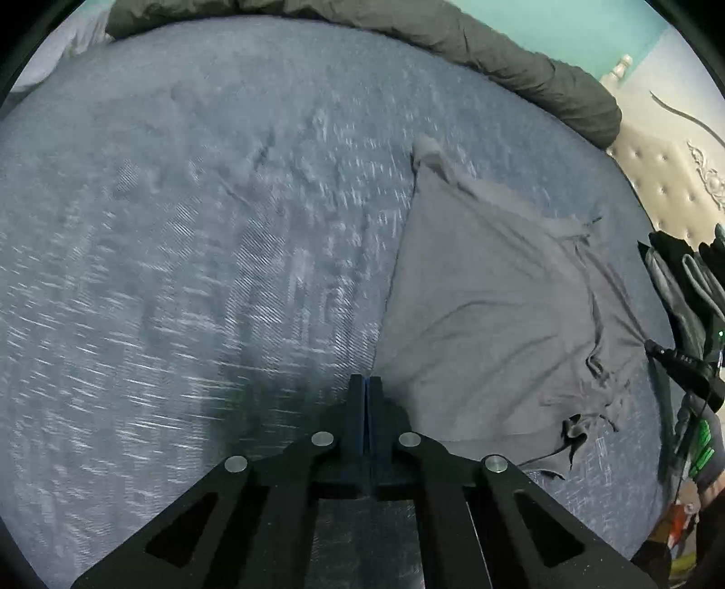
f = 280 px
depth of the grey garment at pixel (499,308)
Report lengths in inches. about 6.1 in
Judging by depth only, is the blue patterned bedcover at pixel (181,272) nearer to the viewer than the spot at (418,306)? yes
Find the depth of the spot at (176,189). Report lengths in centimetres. about 12.1 cm
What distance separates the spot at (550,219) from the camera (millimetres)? about 228 mm
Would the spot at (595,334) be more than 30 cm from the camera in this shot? no
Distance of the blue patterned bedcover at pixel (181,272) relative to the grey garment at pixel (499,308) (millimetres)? about 172 mm
